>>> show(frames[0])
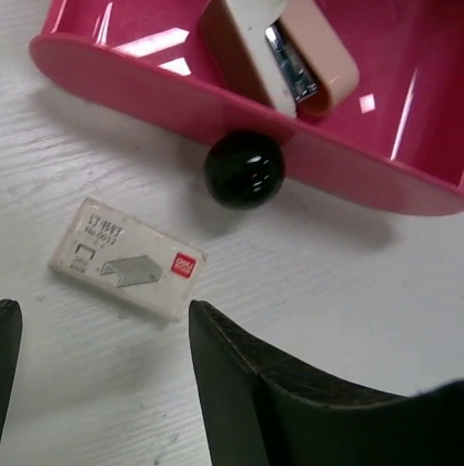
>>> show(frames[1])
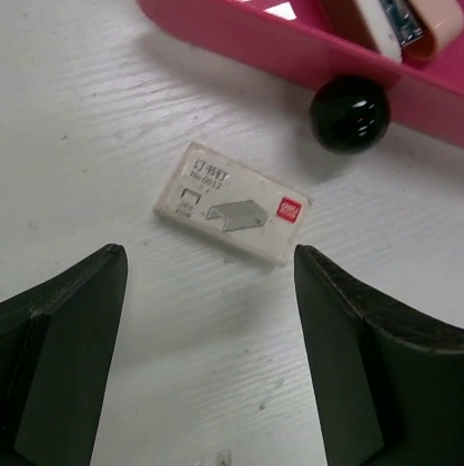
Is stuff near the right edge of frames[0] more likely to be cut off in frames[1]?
yes
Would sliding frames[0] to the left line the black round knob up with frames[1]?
no
